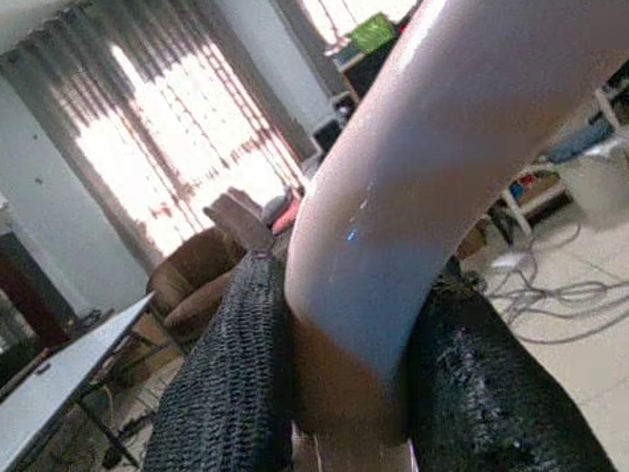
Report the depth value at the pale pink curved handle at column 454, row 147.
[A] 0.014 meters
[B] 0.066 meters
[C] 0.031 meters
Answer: B
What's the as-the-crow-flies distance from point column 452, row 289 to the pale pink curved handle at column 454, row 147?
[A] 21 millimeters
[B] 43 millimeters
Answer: A
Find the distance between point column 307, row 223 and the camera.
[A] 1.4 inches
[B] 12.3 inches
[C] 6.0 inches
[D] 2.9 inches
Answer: D
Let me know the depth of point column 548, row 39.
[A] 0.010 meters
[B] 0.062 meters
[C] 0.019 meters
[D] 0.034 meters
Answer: B
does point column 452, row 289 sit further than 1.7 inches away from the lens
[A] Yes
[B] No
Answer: A
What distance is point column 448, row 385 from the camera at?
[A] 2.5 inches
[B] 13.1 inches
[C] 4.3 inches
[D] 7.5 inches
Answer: A
